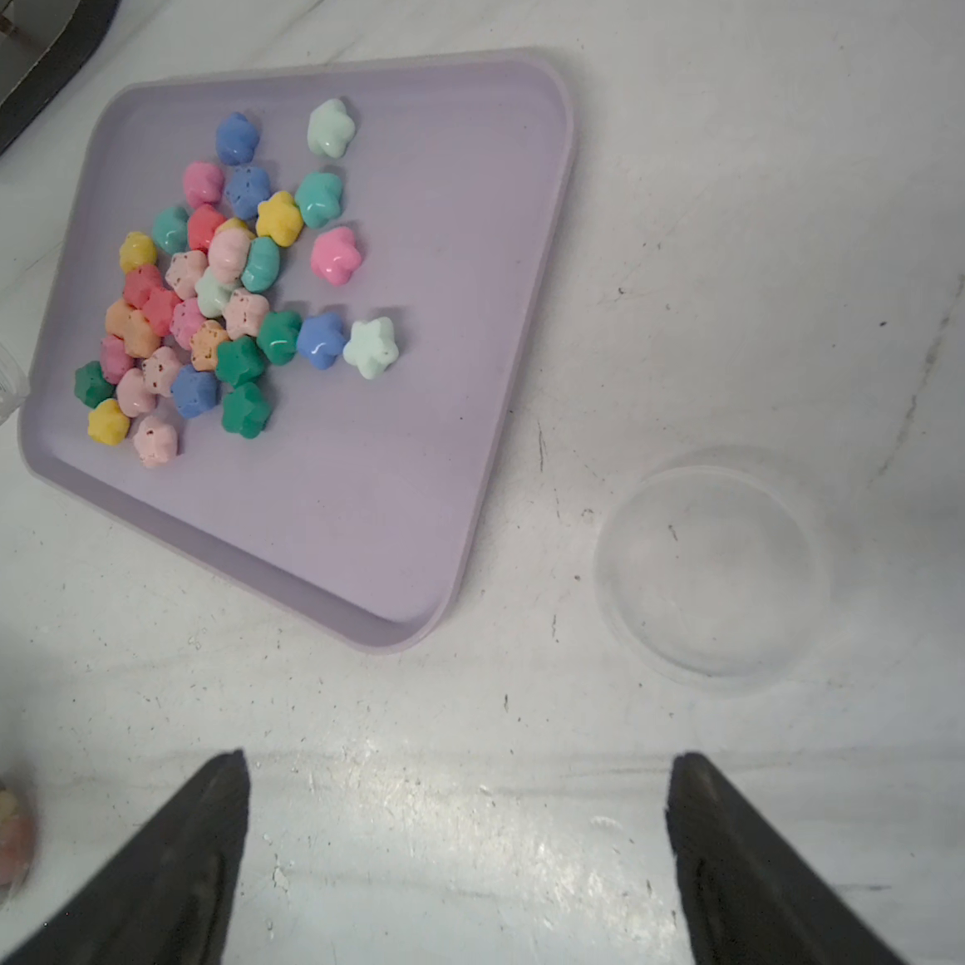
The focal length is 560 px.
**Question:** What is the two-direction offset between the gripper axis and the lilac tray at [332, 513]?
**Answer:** 5.6 cm left / 3.8 cm down

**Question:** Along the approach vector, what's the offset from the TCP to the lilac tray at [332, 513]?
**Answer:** 14.6 cm

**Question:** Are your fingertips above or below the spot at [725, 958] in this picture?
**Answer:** above

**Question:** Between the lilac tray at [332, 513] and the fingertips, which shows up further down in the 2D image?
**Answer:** the fingertips

